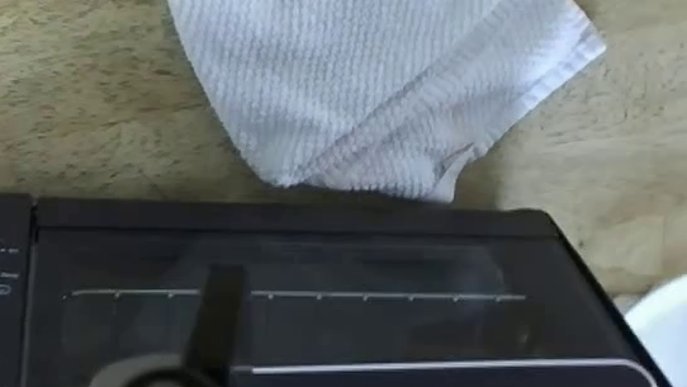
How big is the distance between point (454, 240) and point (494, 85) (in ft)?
0.29

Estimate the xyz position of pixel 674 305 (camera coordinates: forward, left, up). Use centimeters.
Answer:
(60.9, -21.5, -7.2)

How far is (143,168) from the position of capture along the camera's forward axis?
494mm

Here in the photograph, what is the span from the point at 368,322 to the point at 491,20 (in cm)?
17.7

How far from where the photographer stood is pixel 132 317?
402 mm

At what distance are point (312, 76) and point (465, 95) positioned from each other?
87mm

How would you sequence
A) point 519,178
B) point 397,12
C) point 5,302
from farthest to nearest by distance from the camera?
point 519,178
point 397,12
point 5,302

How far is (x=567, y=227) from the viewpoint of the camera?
58.0 centimetres

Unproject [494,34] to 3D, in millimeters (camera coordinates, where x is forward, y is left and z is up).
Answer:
(495, -81, 84)

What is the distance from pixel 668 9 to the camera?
1.727 ft

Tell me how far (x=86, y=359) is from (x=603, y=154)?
0.33 meters

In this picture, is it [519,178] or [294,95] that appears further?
[519,178]

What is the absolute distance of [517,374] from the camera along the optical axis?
14.59 inches

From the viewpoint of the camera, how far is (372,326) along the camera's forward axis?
0.42m

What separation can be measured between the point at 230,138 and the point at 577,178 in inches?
8.42

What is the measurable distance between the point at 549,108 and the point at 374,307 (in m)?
0.18

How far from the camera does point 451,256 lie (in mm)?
480

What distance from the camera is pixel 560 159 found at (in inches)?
21.90

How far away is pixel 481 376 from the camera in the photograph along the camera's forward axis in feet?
1.20

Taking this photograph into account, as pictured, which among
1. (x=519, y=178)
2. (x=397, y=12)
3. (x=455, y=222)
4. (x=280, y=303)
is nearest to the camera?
(x=280, y=303)

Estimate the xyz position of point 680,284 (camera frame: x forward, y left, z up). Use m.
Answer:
(0.604, -0.216, -0.059)

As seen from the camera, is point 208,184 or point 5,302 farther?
point 208,184

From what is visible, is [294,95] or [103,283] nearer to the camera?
[103,283]
